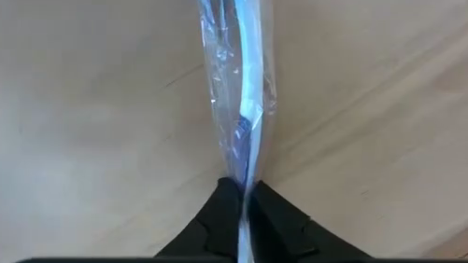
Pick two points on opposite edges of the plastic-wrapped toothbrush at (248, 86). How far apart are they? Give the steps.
Actual size ~ 1.8 cm
Edges: (211, 90), (274, 84)
Size in the image = sqrt((274 - 211)**2 + (90 - 84)**2) = 63 px
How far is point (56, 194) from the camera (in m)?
0.102
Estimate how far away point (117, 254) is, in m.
0.117
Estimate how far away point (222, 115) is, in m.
0.091
